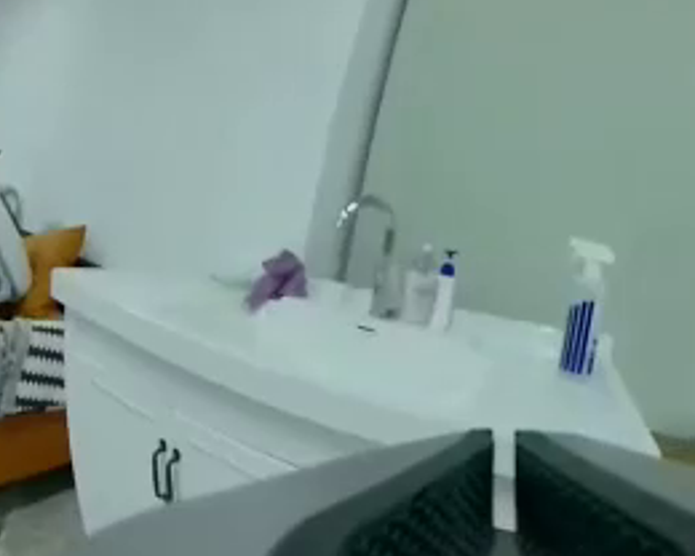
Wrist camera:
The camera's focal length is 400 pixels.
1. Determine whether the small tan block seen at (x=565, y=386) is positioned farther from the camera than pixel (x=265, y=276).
Not in this picture.
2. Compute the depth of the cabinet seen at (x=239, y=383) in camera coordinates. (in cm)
54.7 centimeters.
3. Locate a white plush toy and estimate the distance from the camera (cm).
Not found.
